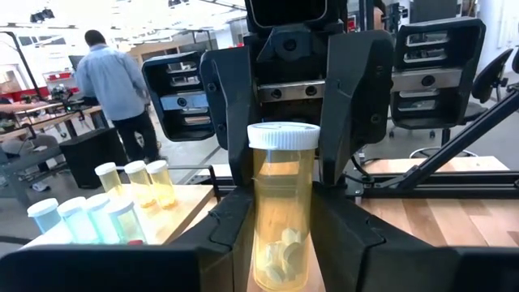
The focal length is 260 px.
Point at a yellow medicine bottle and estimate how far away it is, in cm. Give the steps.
Pixel: (135, 167)
Endpoints: (133, 162), (147, 207)
Apparent size = √((147 - 133)² + (207 - 162)²) = 47 px
Real size ≈ 6.5 cm
Depth = focal length · real size / apparent size = 260 · 6.5 / 47 = 36.0 cm
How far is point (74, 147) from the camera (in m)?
2.767
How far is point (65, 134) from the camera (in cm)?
364.8
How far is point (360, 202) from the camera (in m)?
0.529
